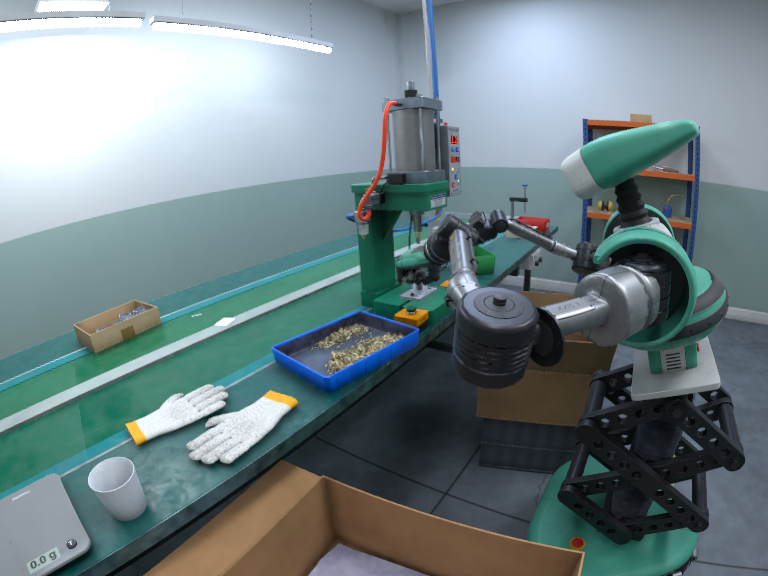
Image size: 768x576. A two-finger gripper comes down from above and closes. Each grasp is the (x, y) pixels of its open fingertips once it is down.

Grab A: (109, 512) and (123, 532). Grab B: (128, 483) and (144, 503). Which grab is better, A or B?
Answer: B

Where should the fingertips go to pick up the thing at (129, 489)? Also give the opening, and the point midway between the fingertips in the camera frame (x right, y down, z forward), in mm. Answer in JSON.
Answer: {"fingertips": [[102, 511], [148, 487]], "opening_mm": 84, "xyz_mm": [-371, 303, 431]}

